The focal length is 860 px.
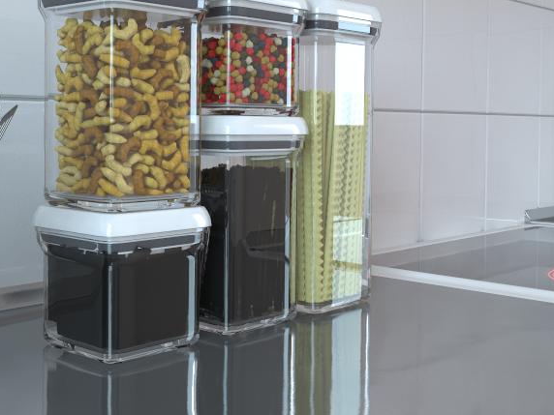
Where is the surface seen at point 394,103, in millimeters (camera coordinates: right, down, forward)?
(158, -140, 1144)

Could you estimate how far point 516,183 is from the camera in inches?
56.1

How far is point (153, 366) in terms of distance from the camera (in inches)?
22.0

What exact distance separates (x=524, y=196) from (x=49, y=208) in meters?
1.03

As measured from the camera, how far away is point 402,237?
118 cm

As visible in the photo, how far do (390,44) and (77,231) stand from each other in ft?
2.21

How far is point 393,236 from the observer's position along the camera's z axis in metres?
1.16

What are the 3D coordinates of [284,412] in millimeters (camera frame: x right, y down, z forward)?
(4, 111, 475)

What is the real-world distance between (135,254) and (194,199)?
64mm

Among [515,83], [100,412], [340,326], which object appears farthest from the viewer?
[515,83]

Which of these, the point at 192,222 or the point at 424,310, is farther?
the point at 424,310

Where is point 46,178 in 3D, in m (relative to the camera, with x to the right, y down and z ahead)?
(-0.16, -0.02, 0.59)

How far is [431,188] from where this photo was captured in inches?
48.3

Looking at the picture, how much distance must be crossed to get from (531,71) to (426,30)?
13.1 inches

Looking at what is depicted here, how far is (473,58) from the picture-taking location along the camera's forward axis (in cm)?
129

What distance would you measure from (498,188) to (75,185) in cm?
94

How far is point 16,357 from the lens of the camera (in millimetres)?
576

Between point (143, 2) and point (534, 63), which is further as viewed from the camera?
point (534, 63)

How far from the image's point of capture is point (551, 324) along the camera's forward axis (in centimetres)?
69

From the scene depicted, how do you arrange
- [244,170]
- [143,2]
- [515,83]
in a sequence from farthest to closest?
1. [515,83]
2. [244,170]
3. [143,2]

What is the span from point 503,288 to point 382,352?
29 cm

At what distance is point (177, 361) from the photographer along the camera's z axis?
57 cm

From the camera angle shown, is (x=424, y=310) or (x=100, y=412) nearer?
(x=100, y=412)
